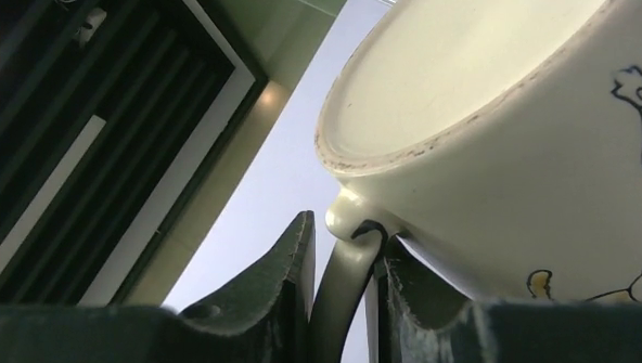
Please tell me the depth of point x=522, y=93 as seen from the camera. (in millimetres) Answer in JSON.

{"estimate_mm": 82}

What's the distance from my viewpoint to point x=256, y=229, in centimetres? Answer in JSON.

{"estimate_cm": 102.0}

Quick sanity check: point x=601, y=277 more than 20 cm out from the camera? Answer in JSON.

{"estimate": false}

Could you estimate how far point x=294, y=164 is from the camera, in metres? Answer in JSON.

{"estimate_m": 1.046}

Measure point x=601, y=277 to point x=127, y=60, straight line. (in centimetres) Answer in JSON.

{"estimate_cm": 264.4}

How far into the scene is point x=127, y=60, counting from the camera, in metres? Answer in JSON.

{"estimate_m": 2.437}

